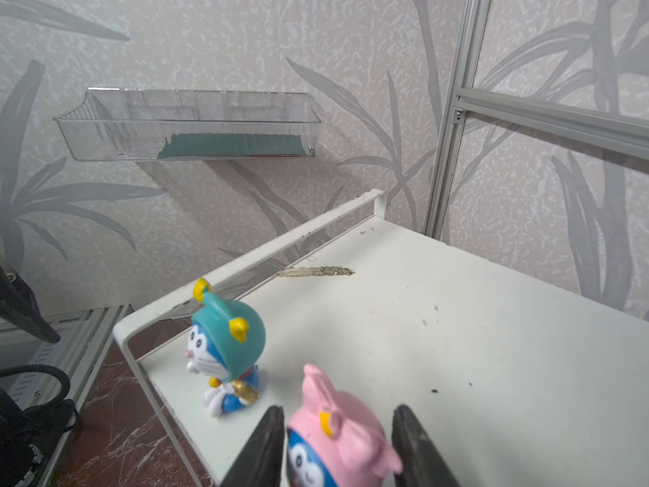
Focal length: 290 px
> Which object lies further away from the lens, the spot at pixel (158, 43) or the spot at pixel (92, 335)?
The spot at pixel (92, 335).
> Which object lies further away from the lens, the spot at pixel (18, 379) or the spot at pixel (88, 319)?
The spot at pixel (88, 319).
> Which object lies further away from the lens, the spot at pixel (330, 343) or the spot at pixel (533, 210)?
The spot at pixel (533, 210).
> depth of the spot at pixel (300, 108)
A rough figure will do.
22 inches.
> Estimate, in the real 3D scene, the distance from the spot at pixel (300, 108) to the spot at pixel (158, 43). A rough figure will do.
9 inches.
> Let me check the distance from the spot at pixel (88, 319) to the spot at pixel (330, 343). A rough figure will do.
28 inches.
